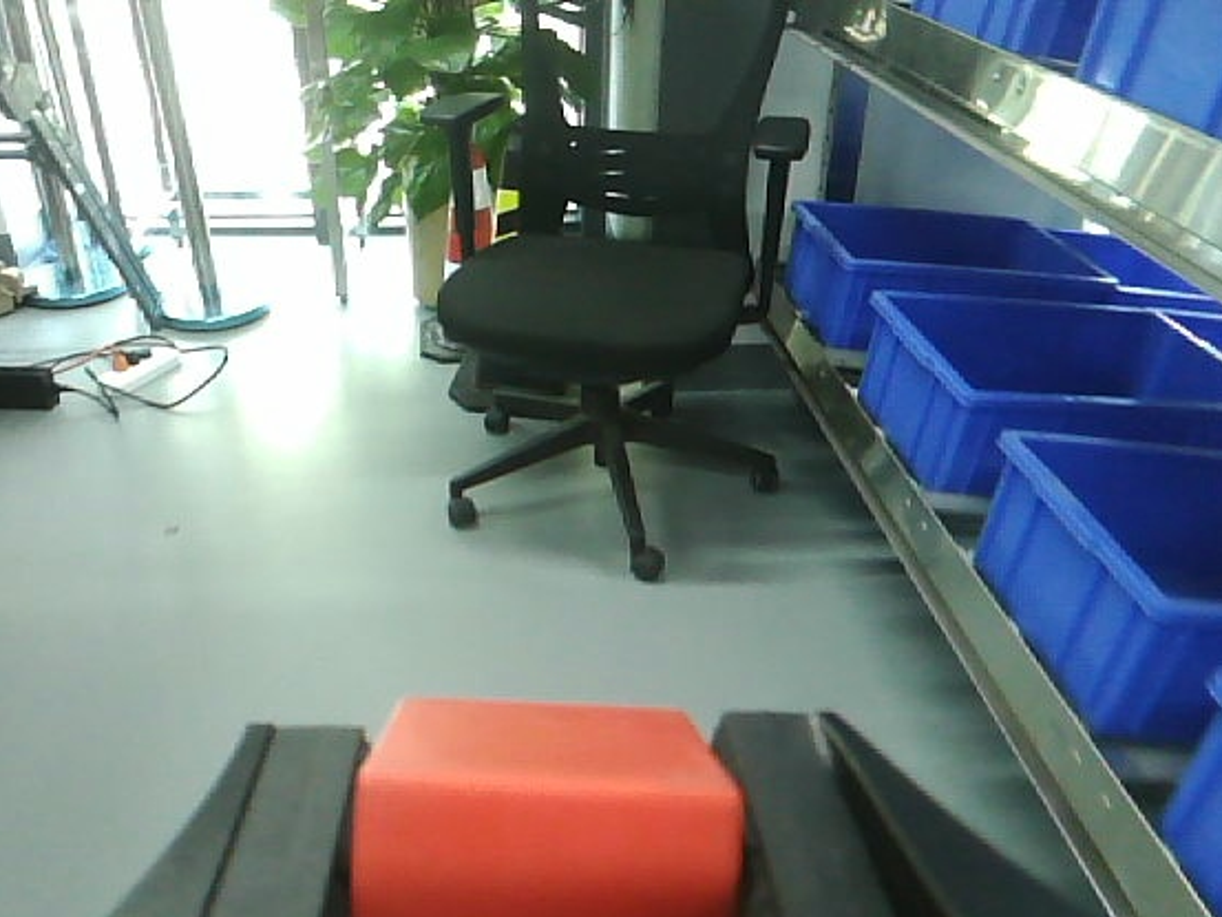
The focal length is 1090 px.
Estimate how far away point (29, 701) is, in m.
1.61
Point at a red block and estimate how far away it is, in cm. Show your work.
Location: (551, 849)
Opposite edges: (352, 880), (739, 880)
Size in pixels = 739 - 352 = 387 px
Actual size: about 3.2 cm
Distance = focal length * actual size / size in pixels = 1090 * 3.2 / 387 = 9.0 cm
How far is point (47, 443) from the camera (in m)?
2.30
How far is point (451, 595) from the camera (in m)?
1.82
